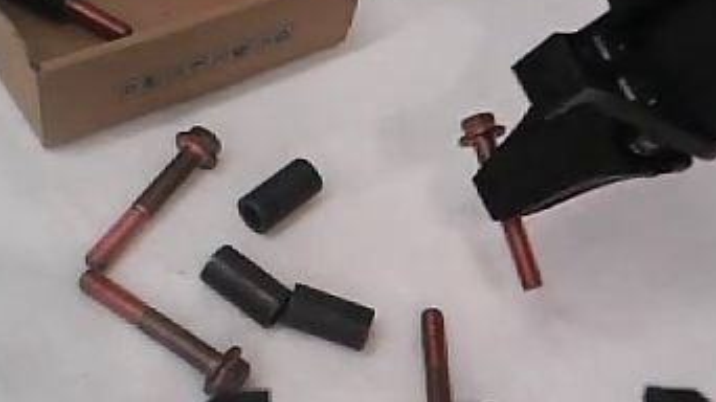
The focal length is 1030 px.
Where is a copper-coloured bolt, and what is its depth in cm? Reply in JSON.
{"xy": [199, 147], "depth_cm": 43.9}
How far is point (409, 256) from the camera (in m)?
0.46
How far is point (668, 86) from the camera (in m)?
0.34
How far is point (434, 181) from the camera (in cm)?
48.2
